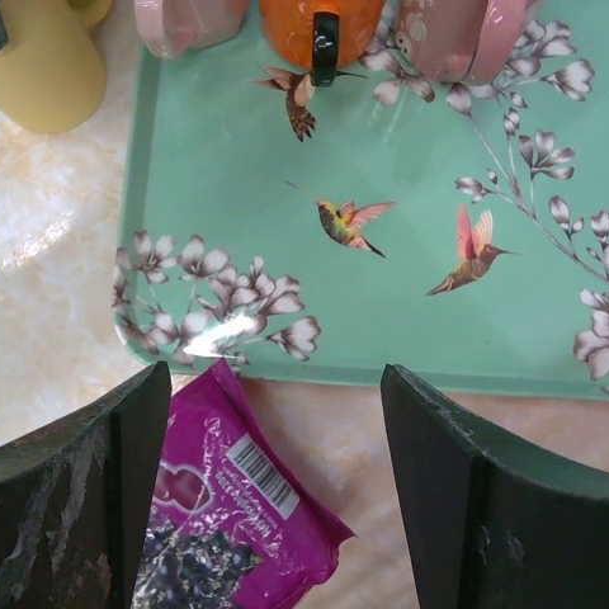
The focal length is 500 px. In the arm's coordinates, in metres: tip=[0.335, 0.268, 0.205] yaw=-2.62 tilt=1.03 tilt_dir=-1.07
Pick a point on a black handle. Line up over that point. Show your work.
Black handle: pixel (327, 22)
Going straight down, the gripper lands at: (272, 381)
Offset right in the image ~ 0.029 m
Offset up in the image ~ 0.198 m
Image right, in the arm's axes = (cos(yaw), sin(yaw)) = (cos(-2.62), sin(-2.62)) = (-0.867, -0.498)
Image up, in the arm's axes = (-sin(yaw), cos(yaw)) = (0.498, -0.867)
Move = offset right * image right + offset up * image up = 0.029 * (-0.867, -0.498) + 0.198 * (0.498, -0.867) = (0.073, -0.186) m
Goal = tip + move = (0.335, 0.268) + (0.073, -0.186) = (0.408, 0.082) m
Length of the move = sqrt(0.073**2 + (-0.186)**2) = 0.200 m
Lined up before moving (within 0.02 m)? 0.200 >= 0.02, so no
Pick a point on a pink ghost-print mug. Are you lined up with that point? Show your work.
Pink ghost-print mug: pixel (454, 41)
Going straight down, the gripper lands at: (272, 381)
Offset right in the image ~ 0.110 m
Offset up in the image ~ 0.206 m
Image right, in the arm's axes = (cos(yaw), sin(yaw)) = (cos(-2.62), sin(-2.62)) = (-0.867, -0.498)
Image up, in the arm's axes = (-sin(yaw), cos(yaw)) = (0.498, -0.867)
Move = offset right * image right + offset up * image up = 0.110 * (-0.867, -0.498) + 0.206 * (0.498, -0.867) = (0.007, -0.233) m
Goal = tip + move = (0.335, 0.268) + (0.007, -0.233) = (0.342, 0.035) m
Length of the move = sqrt(0.007**2 + (-0.233)**2) = 0.233 m
Lined up (within 0.02 m)? 0.233 >= 0.02, so no
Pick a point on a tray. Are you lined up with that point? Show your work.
Tray: pixel (577, 168)
Going straight down, the gripper lands at: (272, 381)
Offset right in the image ~ 0.215 m
Offset up in the image ~ 0.149 m
Image right, in the arm's axes = (cos(yaw), sin(yaw)) = (cos(-2.62), sin(-2.62)) = (-0.867, -0.498)
Image up, in the arm's axes = (-sin(yaw), cos(yaw)) = (0.498, -0.867)
Move = offset right * image right + offset up * image up = 0.215 * (-0.867, -0.498) + 0.149 * (0.498, -0.867) = (-0.112, -0.236) m
Goal = tip + move = (0.335, 0.268) + (-0.112, -0.236) = (0.223, 0.032) m
Length of the move = sqrt((-0.112)**2 + (-0.236)**2) = 0.261 m
Lined up (within 0.02 m)? 0.261 >= 0.02, so no
